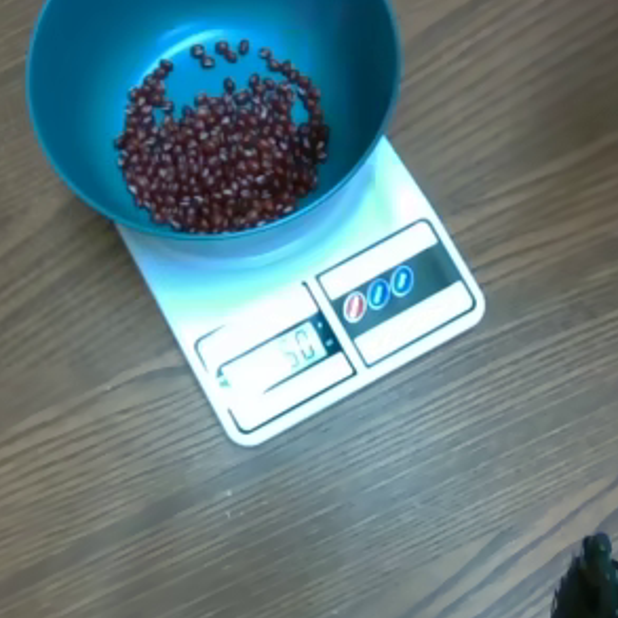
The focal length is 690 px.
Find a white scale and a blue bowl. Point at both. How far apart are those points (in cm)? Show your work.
White scale: at (397, 290), depth ~ 36.1 cm
Blue bowl: at (72, 68), depth ~ 33.8 cm
Difference across the image ~ 19.8 cm
Depth difference = 36.1 - 33.8 = 2.3 cm
Total distance = sqrt(difference across the image**2 + depth difference**2) = sqrt(19.8**2 + 2.3**2) = 19.9 cm
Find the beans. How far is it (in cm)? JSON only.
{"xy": [222, 142], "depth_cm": 35.7}
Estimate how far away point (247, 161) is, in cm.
35.4
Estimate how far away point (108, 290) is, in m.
0.393
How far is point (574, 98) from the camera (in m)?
0.396
